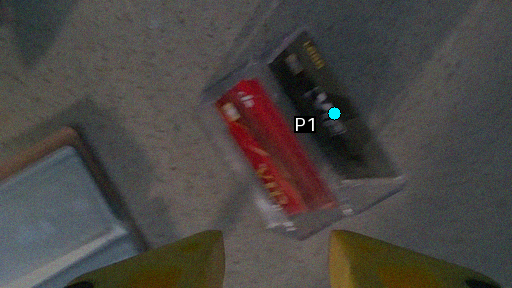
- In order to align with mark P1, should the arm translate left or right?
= right
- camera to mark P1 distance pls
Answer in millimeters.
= 181
